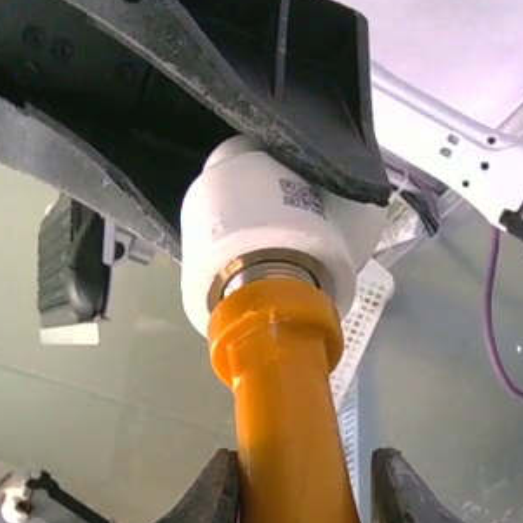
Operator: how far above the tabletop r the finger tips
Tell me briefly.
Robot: The tool tip's height over the tabletop is 40.3 cm.
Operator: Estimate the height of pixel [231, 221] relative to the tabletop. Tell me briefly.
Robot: Measured up from the tabletop, pixel [231, 221] is at 43.0 cm.
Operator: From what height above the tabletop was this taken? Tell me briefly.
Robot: The camera is 47.4 cm above the tabletop.
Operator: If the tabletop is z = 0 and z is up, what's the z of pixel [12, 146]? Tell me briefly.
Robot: Measured up from the tabletop, pixel [12, 146] is at 47.3 cm.
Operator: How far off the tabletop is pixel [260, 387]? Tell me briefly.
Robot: Relative to the tabletop, the height of pixel [260, 387] is 42.1 cm.
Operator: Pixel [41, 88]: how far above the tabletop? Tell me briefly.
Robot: Relative to the tabletop, the height of pixel [41, 88] is 47.1 cm.
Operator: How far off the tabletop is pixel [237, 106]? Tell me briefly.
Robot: Relative to the tabletop, the height of pixel [237, 106] is 43.3 cm.
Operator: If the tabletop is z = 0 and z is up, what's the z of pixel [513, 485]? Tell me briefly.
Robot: Relative to the tabletop, the height of pixel [513, 485] is 0.0 cm.
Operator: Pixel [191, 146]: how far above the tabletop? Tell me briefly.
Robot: Relative to the tabletop, the height of pixel [191, 146] is 42.7 cm.
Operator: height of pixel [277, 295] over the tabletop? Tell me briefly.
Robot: Measured up from the tabletop, pixel [277, 295] is at 42.1 cm.
